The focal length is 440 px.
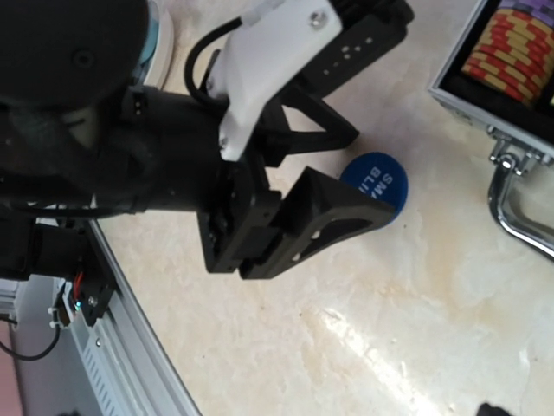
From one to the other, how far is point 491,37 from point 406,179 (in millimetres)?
94

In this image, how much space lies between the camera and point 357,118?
284 millimetres

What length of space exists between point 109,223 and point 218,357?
25.1 centimetres

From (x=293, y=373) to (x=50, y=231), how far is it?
35.3 centimetres

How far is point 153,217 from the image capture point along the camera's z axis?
0.44 meters

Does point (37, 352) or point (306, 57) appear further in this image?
point (37, 352)

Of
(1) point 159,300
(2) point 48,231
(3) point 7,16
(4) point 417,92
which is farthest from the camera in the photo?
(2) point 48,231

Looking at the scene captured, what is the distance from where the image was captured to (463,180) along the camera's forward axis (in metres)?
0.23

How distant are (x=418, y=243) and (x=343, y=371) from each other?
8.8 centimetres

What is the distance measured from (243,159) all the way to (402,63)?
145mm

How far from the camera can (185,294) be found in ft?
1.23

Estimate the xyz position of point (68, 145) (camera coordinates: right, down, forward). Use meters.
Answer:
(-0.061, -0.019, 0.125)

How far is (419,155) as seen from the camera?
0.25m

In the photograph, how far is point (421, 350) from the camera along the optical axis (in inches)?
8.76

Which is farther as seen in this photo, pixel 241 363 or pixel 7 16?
pixel 241 363

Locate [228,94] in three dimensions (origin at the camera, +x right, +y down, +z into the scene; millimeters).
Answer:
(-18, -48, 181)

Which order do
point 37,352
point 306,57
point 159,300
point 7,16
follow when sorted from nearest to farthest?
point 7,16
point 306,57
point 159,300
point 37,352

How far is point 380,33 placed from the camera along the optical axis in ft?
0.50

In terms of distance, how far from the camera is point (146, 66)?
47.3 centimetres

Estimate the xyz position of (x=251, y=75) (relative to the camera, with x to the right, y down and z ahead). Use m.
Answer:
(-0.008, -0.051, 0.168)

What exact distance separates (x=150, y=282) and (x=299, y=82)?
303 millimetres

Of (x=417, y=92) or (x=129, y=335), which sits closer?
(x=417, y=92)

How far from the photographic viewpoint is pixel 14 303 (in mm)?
718
